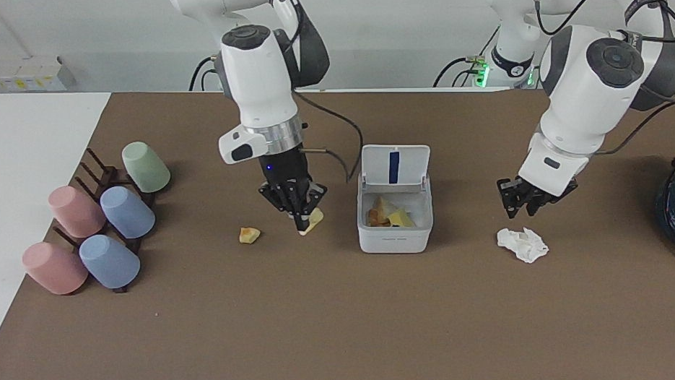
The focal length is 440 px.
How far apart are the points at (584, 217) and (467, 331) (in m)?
0.393
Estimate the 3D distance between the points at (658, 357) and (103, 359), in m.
1.039
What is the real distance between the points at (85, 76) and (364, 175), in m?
1.676
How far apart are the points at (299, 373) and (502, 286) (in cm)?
43.5
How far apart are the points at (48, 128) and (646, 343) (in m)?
1.473
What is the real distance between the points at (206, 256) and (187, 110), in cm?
44.9
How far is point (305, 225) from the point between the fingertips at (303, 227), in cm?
1.9
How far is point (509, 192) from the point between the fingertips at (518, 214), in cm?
10.3
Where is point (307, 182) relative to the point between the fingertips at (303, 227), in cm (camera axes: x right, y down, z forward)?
2.1, -8.5, -7.9
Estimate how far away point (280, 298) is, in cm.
89.5
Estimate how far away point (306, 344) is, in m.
0.842
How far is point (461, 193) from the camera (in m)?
1.051
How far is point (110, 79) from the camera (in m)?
1.954
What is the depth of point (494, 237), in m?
0.980
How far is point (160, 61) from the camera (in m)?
1.906
